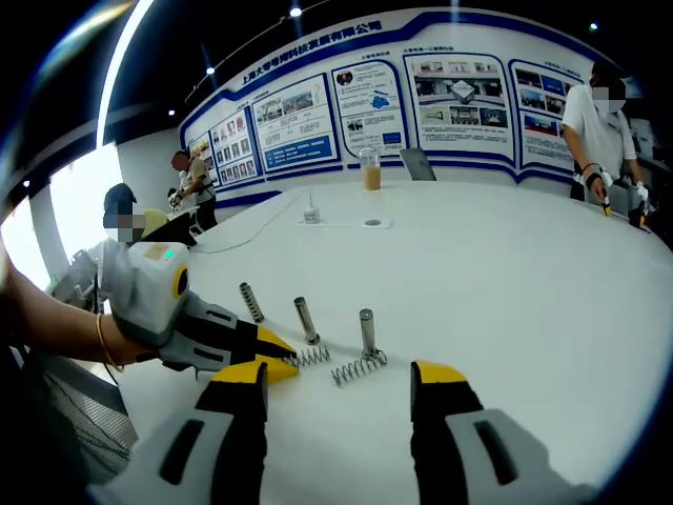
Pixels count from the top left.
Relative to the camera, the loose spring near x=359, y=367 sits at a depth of 0.196 m.
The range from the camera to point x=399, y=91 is 1.581 m.
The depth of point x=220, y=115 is 2.565 m.
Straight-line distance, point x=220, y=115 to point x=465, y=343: 3.927 m.
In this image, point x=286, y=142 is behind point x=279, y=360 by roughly 2.212 m.
